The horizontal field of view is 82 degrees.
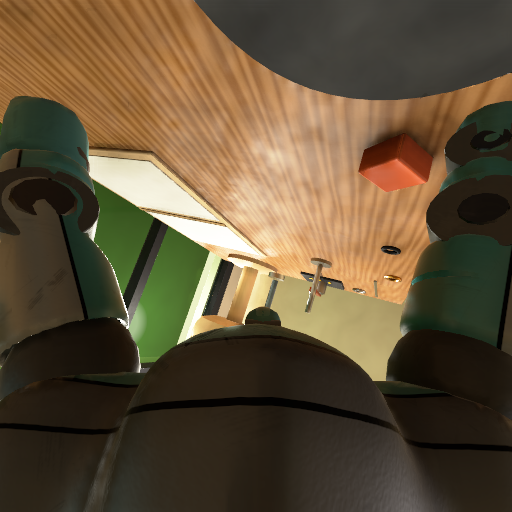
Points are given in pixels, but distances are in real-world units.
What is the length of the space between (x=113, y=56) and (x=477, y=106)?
13.43 inches

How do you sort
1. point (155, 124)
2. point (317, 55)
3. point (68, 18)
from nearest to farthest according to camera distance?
point (317, 55)
point (68, 18)
point (155, 124)

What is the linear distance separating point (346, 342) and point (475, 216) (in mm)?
2621

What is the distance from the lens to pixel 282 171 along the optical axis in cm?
42.3

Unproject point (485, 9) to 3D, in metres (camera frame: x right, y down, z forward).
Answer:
(0.101, -0.108, 0.128)

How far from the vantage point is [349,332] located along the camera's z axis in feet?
8.16

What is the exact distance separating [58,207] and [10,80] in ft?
1.70

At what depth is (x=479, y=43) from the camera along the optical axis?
141mm

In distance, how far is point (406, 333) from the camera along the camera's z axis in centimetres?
6.7

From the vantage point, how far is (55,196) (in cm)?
6.9

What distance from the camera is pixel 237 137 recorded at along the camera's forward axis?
1.228ft

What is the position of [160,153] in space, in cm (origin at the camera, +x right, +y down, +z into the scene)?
(-16.2, -17.4, 49.4)

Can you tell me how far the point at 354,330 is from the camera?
247.8 cm

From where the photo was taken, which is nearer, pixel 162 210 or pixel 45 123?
pixel 45 123

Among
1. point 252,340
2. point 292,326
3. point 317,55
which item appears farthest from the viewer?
point 292,326

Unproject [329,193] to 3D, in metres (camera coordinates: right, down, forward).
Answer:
(0.112, -0.095, 0.444)

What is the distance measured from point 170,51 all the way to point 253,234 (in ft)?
1.87

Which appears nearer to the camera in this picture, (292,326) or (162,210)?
(162,210)

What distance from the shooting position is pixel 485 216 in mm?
65

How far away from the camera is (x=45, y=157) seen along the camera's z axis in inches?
2.95

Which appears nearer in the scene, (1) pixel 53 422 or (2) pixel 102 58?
(1) pixel 53 422

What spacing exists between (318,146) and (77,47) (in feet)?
0.91

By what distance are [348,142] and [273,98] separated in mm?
94
